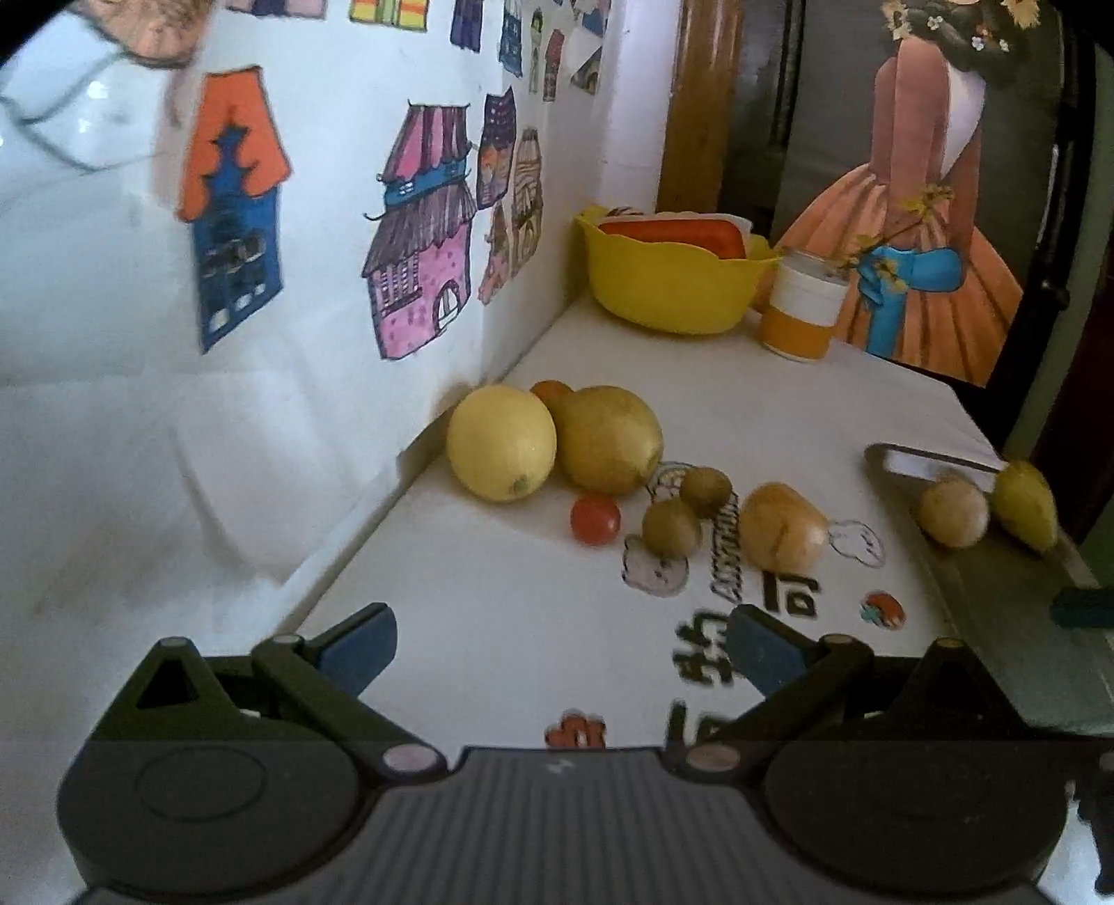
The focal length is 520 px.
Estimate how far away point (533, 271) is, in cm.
37.7
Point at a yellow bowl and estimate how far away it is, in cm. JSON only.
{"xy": [670, 287], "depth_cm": 43.1}
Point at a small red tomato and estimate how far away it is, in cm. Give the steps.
Pixel: (597, 516)
Endpoints: (570, 520), (620, 520)
Size in the image = 620 - 570 = 50 px
Actual size ≈ 2.4 cm
Distance from the camera = focal length · actual size / size in the image = 520 · 2.4 / 50 = 25.0 cm
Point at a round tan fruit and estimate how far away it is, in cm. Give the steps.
Pixel: (500, 444)
Endpoints: (490, 500), (512, 387)
Size in the image = √((512 - 490)² + (500 - 387)²) = 115 px
Actual size ≈ 5.7 cm
Distance from the camera = focal length · actual size / size in the image = 520 · 5.7 / 115 = 25.8 cm
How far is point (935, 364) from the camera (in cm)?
82.5
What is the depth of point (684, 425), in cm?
35.4
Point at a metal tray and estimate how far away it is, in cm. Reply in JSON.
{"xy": [995, 589], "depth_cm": 23.9}
